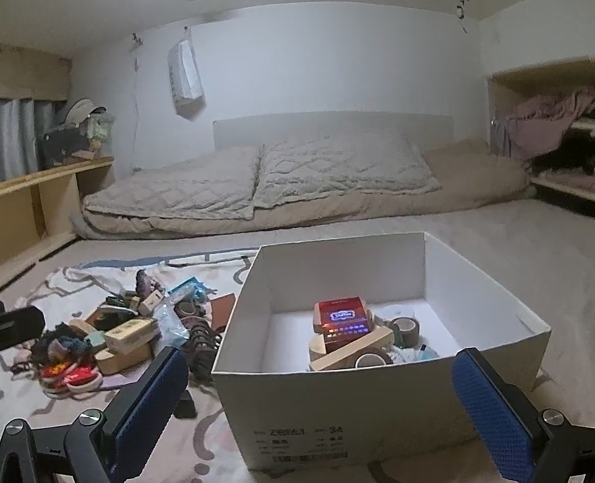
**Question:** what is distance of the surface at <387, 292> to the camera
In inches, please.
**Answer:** Around 19.1 in.

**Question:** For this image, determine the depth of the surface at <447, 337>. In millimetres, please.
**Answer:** About 372 mm from the camera.

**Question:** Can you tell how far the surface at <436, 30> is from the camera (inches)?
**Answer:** It's about 47.2 in away.

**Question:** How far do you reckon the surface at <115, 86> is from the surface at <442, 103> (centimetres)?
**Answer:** It comes to 163.4 cm.

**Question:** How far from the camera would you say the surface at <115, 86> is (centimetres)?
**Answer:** Estimated at 124.7 cm.

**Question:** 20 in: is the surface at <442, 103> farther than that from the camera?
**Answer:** Yep.

